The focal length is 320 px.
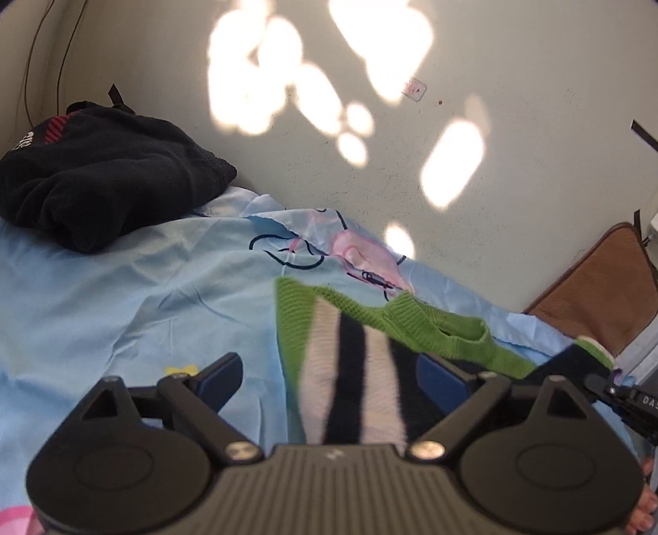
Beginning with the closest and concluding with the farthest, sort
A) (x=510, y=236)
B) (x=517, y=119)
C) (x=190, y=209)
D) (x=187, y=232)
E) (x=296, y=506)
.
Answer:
1. (x=296, y=506)
2. (x=187, y=232)
3. (x=190, y=209)
4. (x=517, y=119)
5. (x=510, y=236)

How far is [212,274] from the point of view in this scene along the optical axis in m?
0.232

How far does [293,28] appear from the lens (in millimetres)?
283

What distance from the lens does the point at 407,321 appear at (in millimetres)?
281

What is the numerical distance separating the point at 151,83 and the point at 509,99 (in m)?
0.453

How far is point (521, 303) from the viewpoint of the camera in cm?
44.7

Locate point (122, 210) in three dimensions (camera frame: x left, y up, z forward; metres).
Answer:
(0.149, 0.043, 0.191)

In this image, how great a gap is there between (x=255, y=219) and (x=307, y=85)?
0.553 ft

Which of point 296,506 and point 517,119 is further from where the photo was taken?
point 517,119

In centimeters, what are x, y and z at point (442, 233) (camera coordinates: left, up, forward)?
(-15.2, 4.7, 40.5)

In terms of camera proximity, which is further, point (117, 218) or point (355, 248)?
point (355, 248)

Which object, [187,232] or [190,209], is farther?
[190,209]

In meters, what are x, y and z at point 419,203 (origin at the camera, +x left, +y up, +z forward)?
(-0.115, 0.083, 0.387)

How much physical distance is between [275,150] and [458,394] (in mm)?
347

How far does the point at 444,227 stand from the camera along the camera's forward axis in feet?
1.313

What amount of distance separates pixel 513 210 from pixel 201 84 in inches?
17.22

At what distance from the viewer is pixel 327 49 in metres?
0.295

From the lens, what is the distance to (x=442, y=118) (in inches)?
12.81

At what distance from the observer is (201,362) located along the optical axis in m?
0.174

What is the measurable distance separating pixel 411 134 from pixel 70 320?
1.226 ft

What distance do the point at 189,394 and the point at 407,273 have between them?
348 mm

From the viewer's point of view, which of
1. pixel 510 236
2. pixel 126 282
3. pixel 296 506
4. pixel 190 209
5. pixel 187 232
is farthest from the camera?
pixel 510 236

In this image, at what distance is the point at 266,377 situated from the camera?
187 mm
